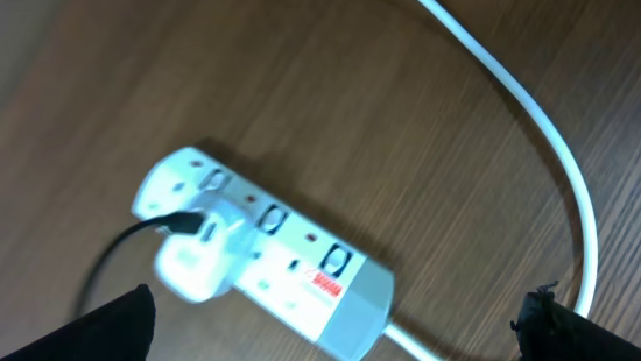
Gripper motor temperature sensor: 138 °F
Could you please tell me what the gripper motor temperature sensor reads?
138 °F
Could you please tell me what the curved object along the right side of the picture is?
It is a white cable.
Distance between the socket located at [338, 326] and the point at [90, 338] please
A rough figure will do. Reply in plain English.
Straight-line distance, the socket located at [338, 326] to the point at [90, 338]: 20 centimeters.
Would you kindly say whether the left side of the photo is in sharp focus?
No, the left side of the photo looks blurry.
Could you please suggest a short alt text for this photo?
White power strip on a brown wood-grain surface
